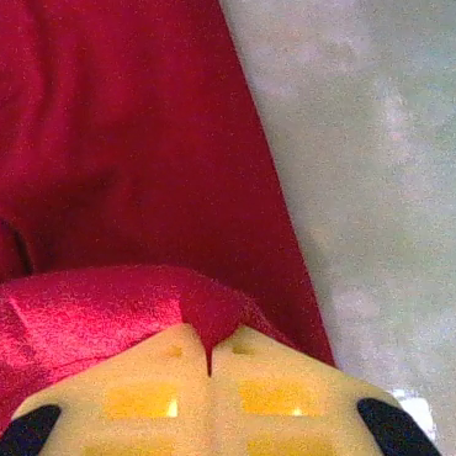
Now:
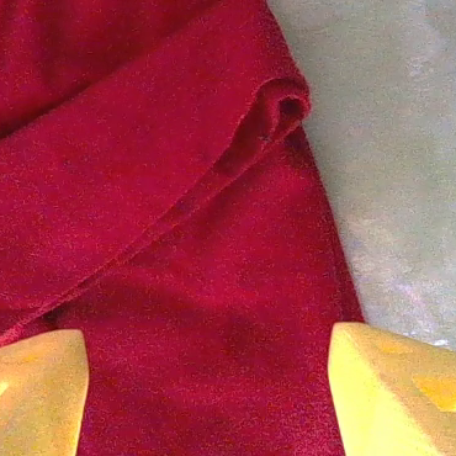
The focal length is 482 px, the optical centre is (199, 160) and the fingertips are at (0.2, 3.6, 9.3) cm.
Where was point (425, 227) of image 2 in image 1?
[398, 302]
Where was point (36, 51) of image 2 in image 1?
[67, 138]
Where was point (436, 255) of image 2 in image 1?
[408, 327]
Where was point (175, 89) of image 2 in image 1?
[187, 175]
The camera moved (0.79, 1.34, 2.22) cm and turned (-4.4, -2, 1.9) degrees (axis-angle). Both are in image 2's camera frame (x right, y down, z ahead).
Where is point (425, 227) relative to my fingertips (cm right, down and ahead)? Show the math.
Match in image 1: (398, 302)
Lens distortion: small
Without the rotation = (398, 302) rotated by (4.4, 2, -1.9) degrees = (418, 258)
Disparity in y = 258 − 227 = 31 px
Pixels from centre = 258 − 160 = 98 px
Depth = (focal length × move down − pixels from centre × move ahead) ÷ disparity = (482 × 1.34 − 98 × 2.22) ÷ 31 = (645.88 − 217.56) ÷ 31 = 428.32 ÷ 31 = 13.8 cm
Right of the camera = (x − centre x) × depth ÷ focal length = (425 − 199) × 13.8 ÷ 482 = 6.5 cm
Down from the camera = (y − centre y) × depth ÷ focal length = (227 − 160) × 13.8 ÷ 482 = 1.9 cm
Offset = (right, down, depth) − fingertips = (6.5, 1.9, 13.8) − (0.2, 3.6, 9.3) = (6.3, -1.7, 4.5) cm
Between the fingers? no
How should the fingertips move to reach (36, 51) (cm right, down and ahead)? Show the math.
Match in image 1: (67, 138)
Lens distortion: small
Without the rotation = (67, 138) rotated by (4.4, 2, -1.9) degrees = (83, 105)
Disparity in y = 105 − 51 = 54 px
Pixels from centre = 105 − 160 = -55 px
Depth = (focal length × move down − pixels from centre × move ahead) ÷ disparity = (482 × 1.34 − (-55) × 2.22) ÷ 54 = (645.88 − (-122.1)) ÷ 54 = 767.98 ÷ 54 = 14.2 cm
Right of the camera = (x − centre x) × depth ÷ focal length = (36 − 199) × 14.2 ÷ 482 = -4.8 cm
Down from the camera = (y − centre y) × depth ÷ focal length = (51 − 160) × 14.2 ÷ 482 = -3.2 cm
Offset = (right, down, depth) − fingertips = (-4.8, -3.2, 14.2) − (0.2, 3.6, 9.3) = (-5.0, -6.8, 4.9) cm
Between the fingers? no
